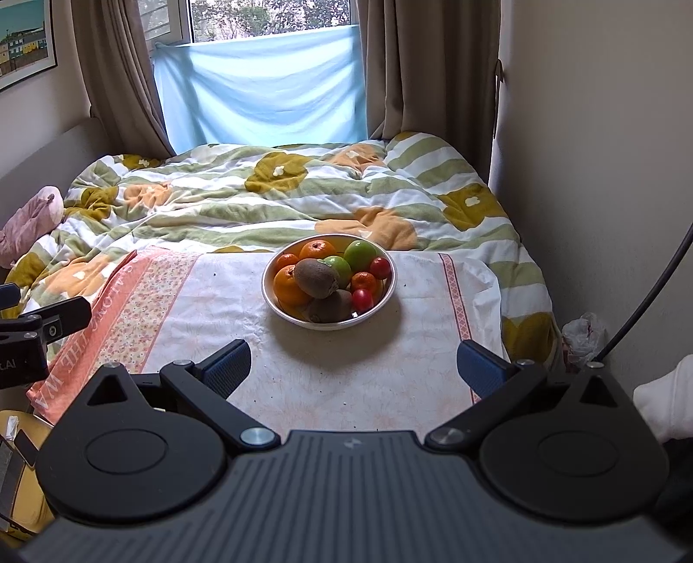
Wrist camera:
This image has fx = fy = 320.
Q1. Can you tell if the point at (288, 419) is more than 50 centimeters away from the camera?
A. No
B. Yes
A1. A.

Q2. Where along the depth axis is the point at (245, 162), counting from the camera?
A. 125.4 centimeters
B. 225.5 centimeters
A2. A.

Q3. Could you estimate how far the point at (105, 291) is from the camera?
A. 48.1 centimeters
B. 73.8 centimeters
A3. A.

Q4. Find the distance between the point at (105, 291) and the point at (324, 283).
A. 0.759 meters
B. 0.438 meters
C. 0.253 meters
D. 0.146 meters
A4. B.

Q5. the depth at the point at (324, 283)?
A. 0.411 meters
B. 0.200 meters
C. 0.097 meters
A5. A.

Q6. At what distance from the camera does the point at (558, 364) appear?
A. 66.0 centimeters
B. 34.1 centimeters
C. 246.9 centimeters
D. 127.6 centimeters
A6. A.

